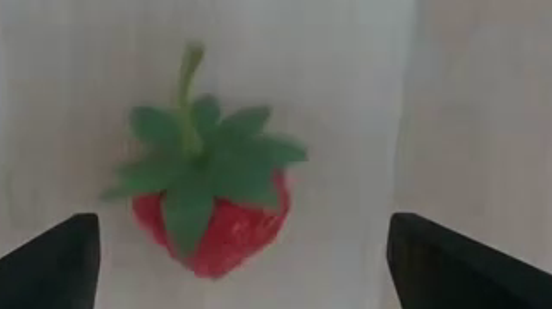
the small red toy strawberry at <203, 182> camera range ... 10.6 cm
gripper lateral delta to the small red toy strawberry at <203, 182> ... left: 0.9 cm
